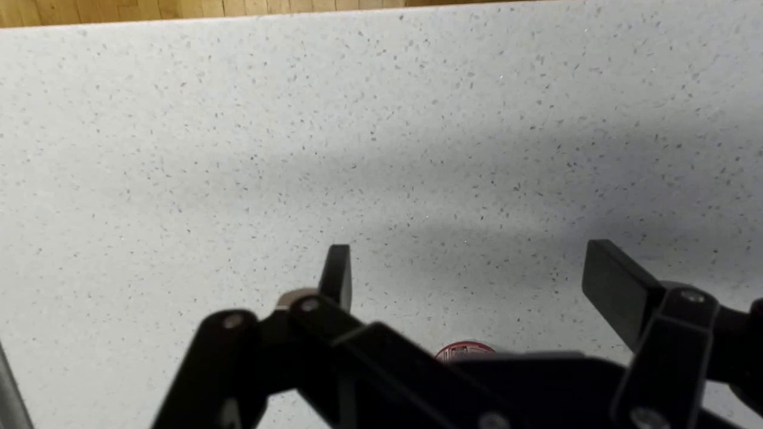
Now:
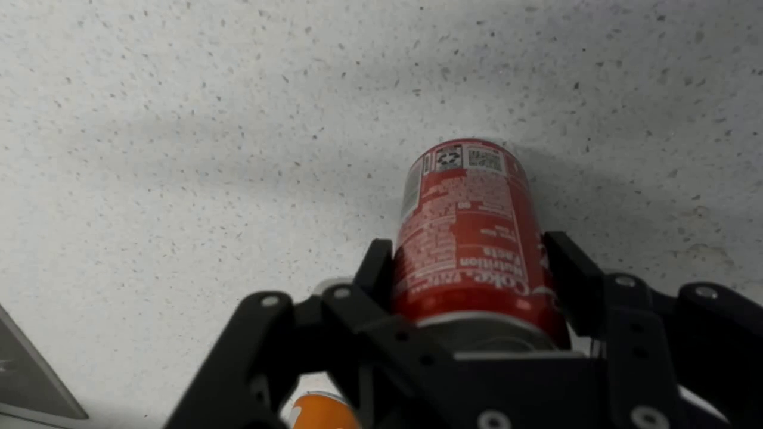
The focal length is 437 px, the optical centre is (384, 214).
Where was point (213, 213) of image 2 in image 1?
hidden
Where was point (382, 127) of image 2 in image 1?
hidden
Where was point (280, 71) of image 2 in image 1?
hidden
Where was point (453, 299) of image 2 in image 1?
moved
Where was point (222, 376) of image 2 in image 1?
on the gripper
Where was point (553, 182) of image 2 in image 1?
hidden
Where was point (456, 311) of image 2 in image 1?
moved
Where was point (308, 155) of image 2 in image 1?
hidden
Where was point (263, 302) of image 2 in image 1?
on the gripper
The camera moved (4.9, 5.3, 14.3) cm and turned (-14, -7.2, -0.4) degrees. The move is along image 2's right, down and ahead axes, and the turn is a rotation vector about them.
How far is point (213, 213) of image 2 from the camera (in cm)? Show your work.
Same point in image 1: hidden, so can't triangulate
Depth ≈ 25.6 cm
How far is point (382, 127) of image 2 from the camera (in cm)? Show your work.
Same point in image 1: hidden, so can't triangulate
Depth ≈ 19.9 cm
